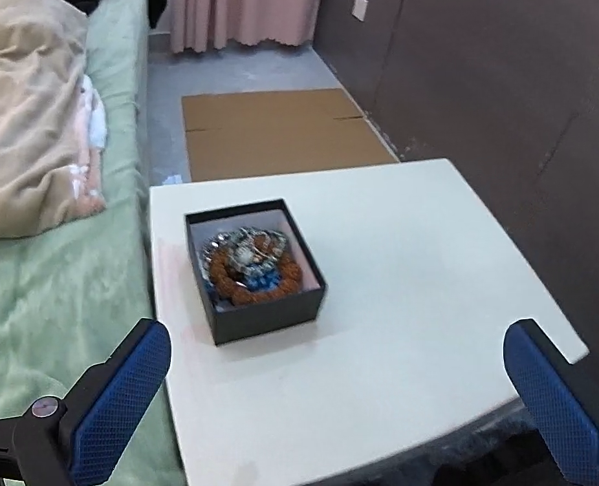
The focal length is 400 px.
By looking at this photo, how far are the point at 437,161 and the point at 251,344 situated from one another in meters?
0.401

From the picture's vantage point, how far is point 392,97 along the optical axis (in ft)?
4.170

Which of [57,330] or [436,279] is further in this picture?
[436,279]

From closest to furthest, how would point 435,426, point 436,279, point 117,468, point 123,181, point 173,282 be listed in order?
1. point 117,468
2. point 435,426
3. point 173,282
4. point 436,279
5. point 123,181

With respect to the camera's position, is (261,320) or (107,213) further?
(107,213)

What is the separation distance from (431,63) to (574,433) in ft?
3.881

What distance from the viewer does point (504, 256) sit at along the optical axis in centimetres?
46.1

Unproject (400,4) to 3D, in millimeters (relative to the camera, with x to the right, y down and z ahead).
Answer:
(322, -785, 1113)

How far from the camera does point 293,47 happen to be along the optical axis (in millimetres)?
1844

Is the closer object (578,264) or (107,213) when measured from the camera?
(107,213)

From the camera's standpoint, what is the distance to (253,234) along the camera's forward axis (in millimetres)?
407

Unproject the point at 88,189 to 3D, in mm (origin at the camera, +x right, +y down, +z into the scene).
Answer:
(-254, -58, 427)

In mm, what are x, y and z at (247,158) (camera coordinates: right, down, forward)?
(-165, -263, 1219)

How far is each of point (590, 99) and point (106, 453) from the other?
865 millimetres

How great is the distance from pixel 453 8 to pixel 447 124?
1.107ft

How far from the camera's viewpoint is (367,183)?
52.8 cm

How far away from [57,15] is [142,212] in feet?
1.567

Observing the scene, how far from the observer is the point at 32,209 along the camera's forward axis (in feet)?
1.239

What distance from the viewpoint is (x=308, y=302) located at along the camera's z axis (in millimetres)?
351

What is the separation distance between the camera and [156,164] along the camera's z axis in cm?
115.5

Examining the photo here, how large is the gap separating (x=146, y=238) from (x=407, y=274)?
306 mm

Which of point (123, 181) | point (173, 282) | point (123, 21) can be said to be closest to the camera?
point (173, 282)

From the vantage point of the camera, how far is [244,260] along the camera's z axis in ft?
1.265
